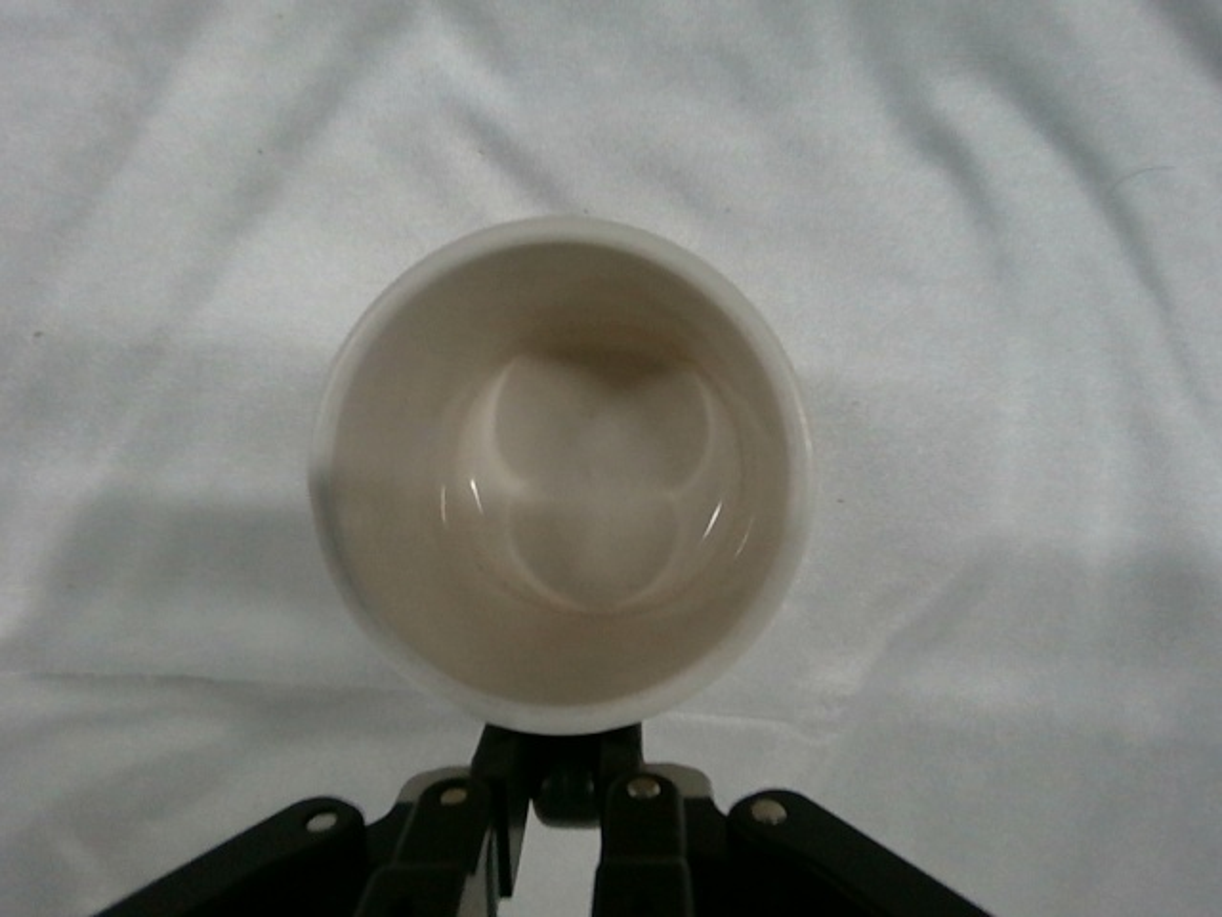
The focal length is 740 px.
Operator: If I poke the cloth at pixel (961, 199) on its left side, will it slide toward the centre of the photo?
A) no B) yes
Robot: A) no
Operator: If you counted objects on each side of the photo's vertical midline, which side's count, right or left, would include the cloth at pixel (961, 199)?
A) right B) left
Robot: A) right
